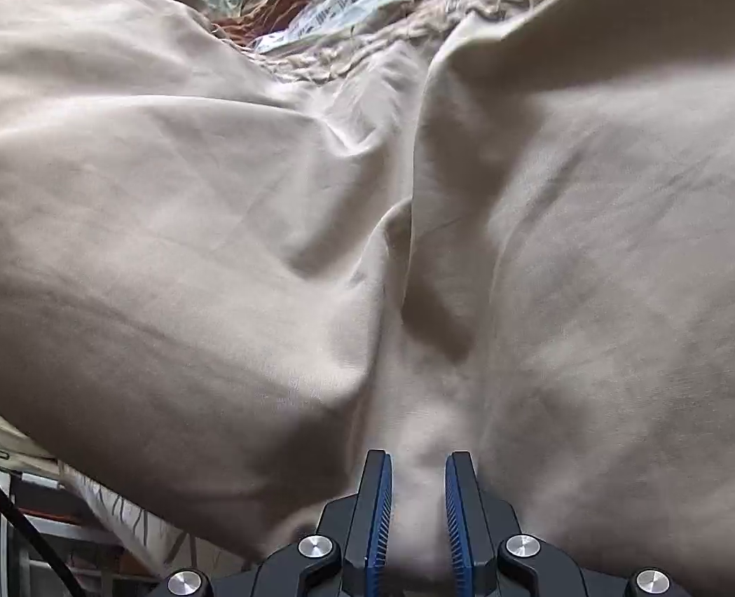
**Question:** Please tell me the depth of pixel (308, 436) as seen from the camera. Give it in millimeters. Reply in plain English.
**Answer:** 119 millimetres, roughly.

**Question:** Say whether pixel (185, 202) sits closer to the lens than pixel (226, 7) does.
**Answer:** Yes.

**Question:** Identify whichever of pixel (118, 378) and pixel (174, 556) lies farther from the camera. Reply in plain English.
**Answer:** Pixel (174, 556) is further away.

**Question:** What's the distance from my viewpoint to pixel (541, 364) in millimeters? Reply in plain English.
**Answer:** 109 millimetres, roughly.

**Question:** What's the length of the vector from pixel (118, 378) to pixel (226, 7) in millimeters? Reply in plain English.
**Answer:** Around 1098 millimetres.

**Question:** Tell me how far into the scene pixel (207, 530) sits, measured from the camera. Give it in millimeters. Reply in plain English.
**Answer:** Approximately 111 millimetres.

